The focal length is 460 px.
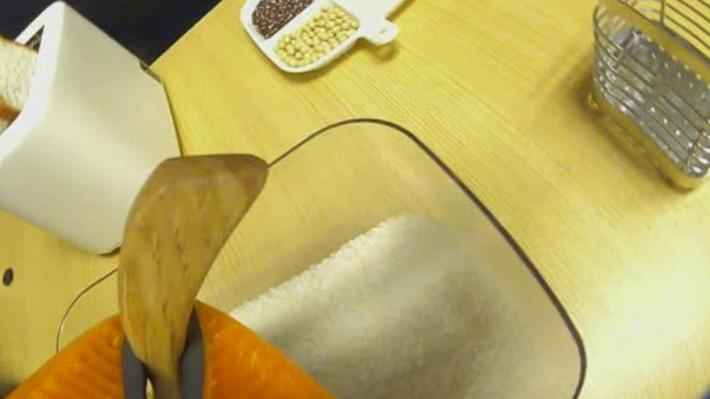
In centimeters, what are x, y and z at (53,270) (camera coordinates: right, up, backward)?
(-30.0, -9.9, -38.4)

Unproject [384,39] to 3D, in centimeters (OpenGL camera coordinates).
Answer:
(2.8, 12.8, -31.1)

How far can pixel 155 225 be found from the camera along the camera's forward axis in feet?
0.33

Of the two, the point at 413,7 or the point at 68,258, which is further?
the point at 68,258

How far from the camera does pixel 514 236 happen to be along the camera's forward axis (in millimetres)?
238

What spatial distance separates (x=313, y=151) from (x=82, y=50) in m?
0.21

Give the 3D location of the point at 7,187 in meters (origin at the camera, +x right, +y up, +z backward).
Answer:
(-0.237, 0.000, -0.242)

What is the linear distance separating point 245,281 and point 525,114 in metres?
0.22

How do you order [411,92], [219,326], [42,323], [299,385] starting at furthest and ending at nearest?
[42,323], [411,92], [219,326], [299,385]

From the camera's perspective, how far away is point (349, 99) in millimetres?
325

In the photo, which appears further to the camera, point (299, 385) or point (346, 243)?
point (346, 243)

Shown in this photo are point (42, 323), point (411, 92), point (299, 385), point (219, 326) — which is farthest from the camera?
point (42, 323)

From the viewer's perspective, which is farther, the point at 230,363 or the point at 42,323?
the point at 42,323

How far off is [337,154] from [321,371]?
16.3 centimetres

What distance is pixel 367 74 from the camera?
32.7 centimetres

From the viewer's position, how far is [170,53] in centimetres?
45.9

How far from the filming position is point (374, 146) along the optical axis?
0.990 ft

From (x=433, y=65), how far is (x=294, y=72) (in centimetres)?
11.8

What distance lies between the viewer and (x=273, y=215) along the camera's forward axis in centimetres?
31.2

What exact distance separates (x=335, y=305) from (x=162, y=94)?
0.28m

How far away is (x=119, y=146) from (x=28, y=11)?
0.34 metres

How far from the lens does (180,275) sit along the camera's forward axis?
0.10 metres

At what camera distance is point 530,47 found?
275mm
